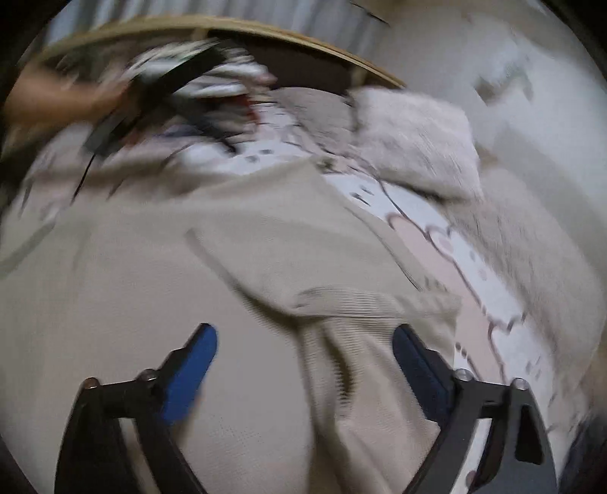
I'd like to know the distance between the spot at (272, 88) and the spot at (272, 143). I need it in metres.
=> Around 0.401 m, point to point.
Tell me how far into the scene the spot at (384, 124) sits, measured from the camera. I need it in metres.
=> 0.503 m.
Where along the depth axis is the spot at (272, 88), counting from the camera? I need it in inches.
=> About 26.5 in from the camera.
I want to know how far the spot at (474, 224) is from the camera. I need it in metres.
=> 0.472 m, roughly.
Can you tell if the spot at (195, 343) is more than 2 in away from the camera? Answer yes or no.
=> yes
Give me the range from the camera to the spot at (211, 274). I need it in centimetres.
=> Roughly 20.5 cm from the viewpoint.
